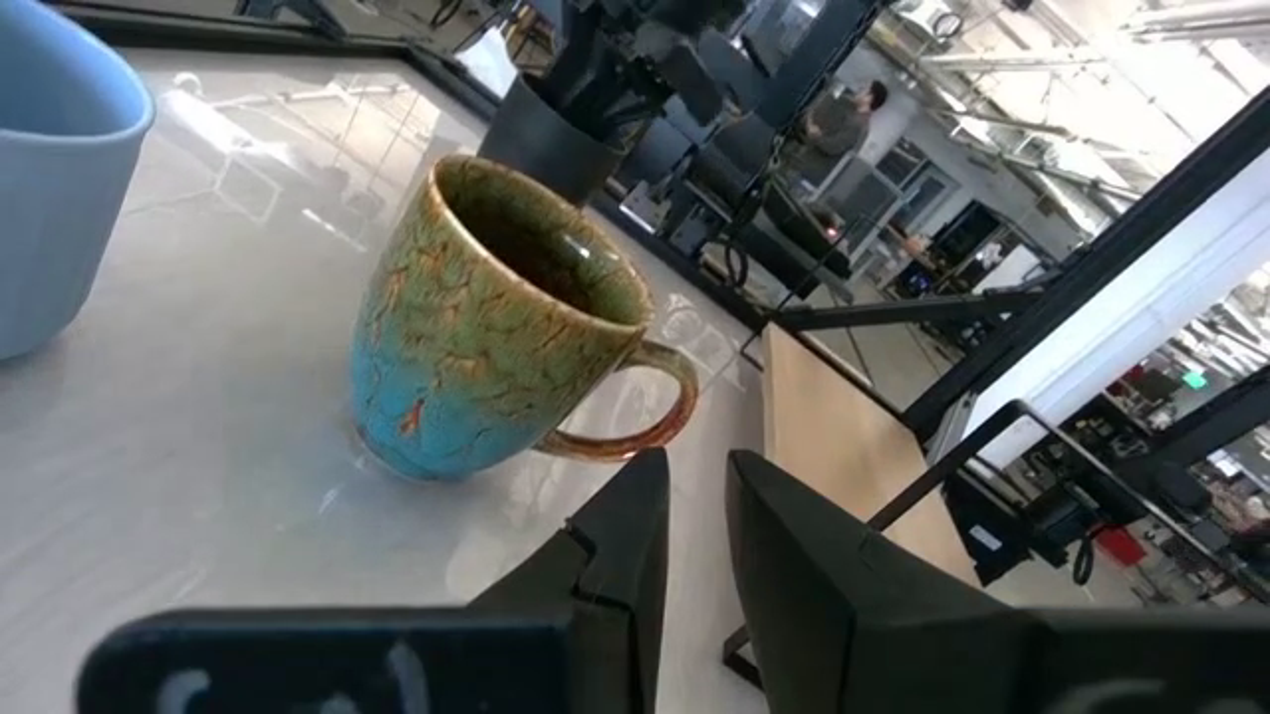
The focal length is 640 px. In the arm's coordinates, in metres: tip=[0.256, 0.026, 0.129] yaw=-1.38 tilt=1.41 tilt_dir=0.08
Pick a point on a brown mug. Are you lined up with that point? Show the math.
Brown mug: at (497, 326)
Going straight down, the gripper lands: below the image
Offset right in the image ≈ -0.031 m
Offset up in the image ≈ 0.109 m
Image right, in the arm's axes = (cos(yaw), sin(yaw)) = (cos(-1.38), sin(-1.38)) = (0.190, -0.982)
Image up, in the arm's axes = (-sin(yaw), cos(yaw)) = (0.982, 0.190)
Move = offset right * image right + offset up * image up = -0.031 * (0.190, -0.982) + 0.109 * (0.982, 0.190) = (0.101, 0.051) m
New position = tip + move = (0.256, 0.026) + (0.101, 0.051) = (0.357, 0.077) m
Length of the move = sqrt(0.101^2 + 0.051^2) = 0.113 m
Lined up (within 0.02 m)? 0.113 >= 0.02, so no
